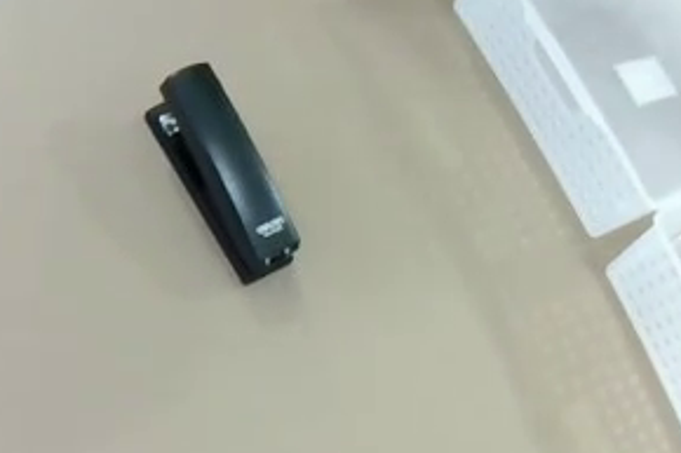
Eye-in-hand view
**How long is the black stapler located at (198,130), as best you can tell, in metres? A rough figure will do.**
I'd guess 0.12 m.

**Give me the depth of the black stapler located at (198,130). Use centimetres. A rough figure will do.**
Approximately 44 cm.

